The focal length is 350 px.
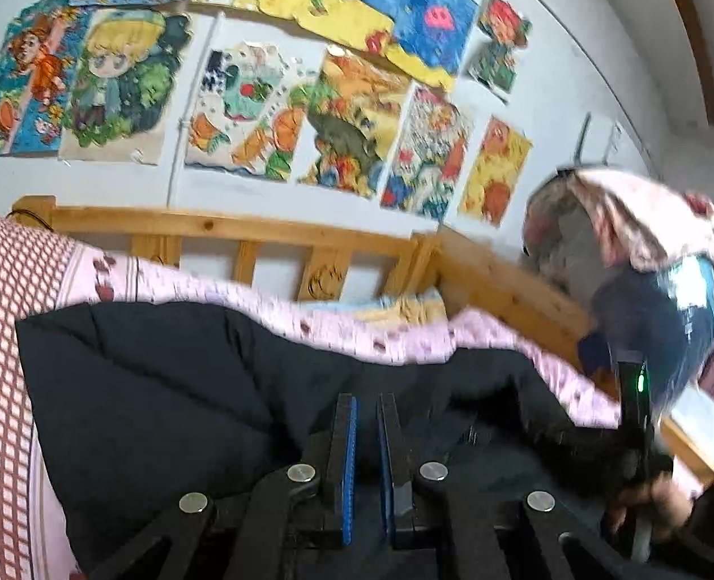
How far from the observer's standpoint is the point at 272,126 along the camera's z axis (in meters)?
0.73

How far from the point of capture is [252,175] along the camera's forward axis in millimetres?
766

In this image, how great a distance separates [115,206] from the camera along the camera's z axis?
635 millimetres

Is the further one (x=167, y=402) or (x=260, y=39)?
(x=260, y=39)

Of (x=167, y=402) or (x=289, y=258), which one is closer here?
(x=167, y=402)

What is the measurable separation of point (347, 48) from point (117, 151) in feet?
1.91

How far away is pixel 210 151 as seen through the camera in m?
0.69

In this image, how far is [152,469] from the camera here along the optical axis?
11.5cm

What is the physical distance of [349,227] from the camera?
3.133 feet

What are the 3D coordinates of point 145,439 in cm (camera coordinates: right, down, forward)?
(-9.6, 6.6, 12.5)

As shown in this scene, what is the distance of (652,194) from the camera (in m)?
0.48

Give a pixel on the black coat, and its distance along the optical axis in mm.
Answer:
(161,391), 147 mm

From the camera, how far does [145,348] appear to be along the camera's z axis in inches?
6.07

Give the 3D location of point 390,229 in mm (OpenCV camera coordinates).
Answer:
(98, -180, 1022)

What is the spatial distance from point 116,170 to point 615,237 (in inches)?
39.75

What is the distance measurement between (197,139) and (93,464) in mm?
733

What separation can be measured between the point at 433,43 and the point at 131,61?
758mm

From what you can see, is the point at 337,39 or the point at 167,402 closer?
the point at 167,402
